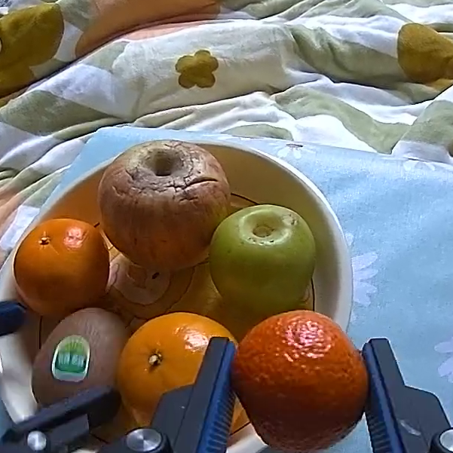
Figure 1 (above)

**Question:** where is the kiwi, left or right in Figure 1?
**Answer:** Left

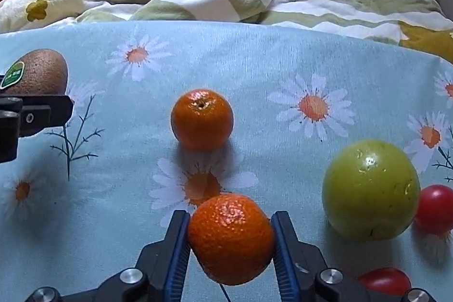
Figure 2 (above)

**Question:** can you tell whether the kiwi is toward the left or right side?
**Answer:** Left

